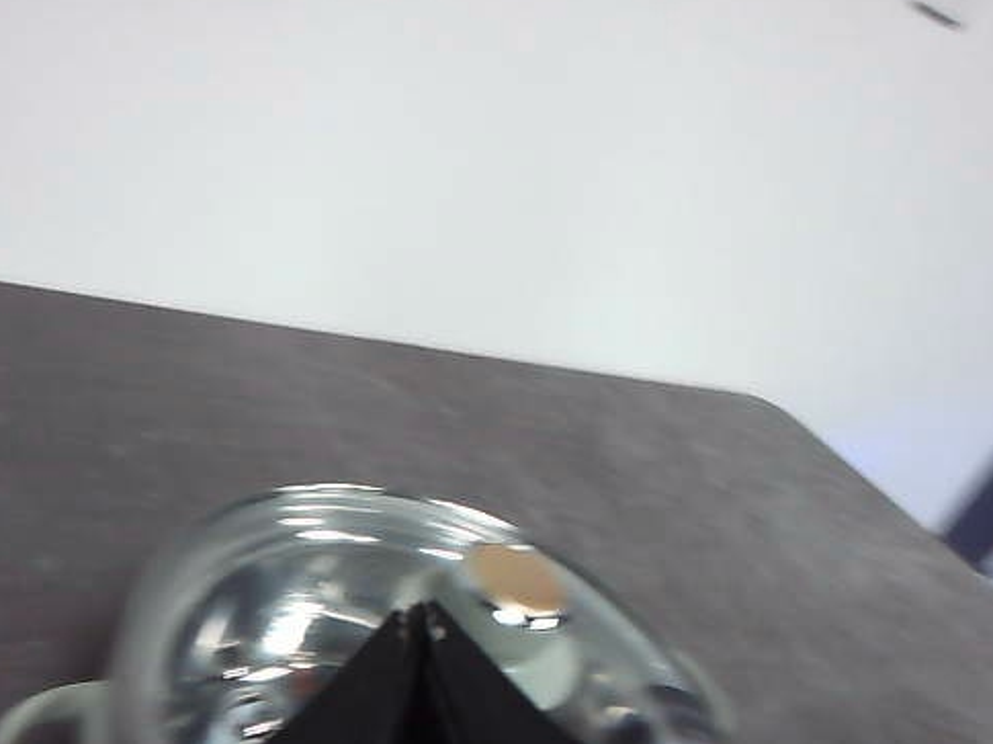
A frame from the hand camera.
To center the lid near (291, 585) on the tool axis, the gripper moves 2.0 in to the left and 4.4 in down.
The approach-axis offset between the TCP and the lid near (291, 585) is 8.5 in.
